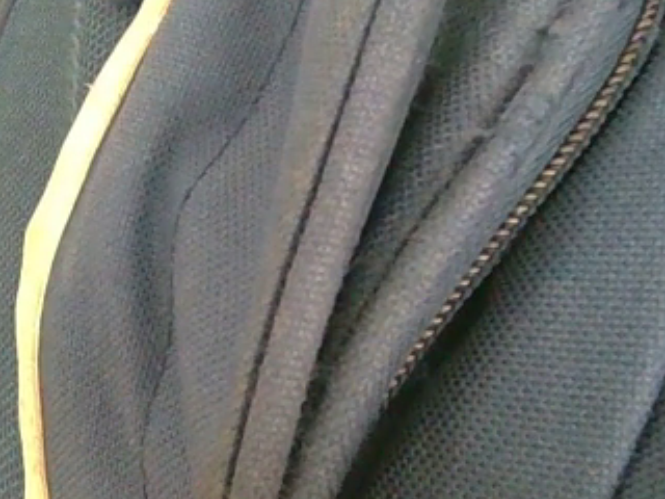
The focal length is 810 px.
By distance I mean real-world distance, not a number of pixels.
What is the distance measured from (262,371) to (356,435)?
1.1cm

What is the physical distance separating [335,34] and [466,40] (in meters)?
0.014

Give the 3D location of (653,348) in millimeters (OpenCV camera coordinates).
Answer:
(32, 10, 84)

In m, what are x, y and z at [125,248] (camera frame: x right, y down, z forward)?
(-0.027, 0.000, 0.102)

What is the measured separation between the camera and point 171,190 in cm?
10.2

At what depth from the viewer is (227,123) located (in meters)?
0.102

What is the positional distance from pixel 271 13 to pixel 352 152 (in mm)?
34

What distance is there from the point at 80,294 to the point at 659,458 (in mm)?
71

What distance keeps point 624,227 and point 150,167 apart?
55 mm

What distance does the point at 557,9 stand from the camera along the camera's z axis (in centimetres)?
8.4

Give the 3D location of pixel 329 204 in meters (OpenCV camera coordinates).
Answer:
(0.000, -0.004, 0.075)

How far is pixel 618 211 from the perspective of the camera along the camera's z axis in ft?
0.293

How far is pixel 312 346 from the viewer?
0.074 metres

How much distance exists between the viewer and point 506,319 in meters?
0.090

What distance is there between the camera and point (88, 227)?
103 mm

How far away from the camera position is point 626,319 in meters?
0.086

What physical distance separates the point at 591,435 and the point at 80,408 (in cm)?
6.5

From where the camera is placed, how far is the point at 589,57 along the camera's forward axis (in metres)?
0.083
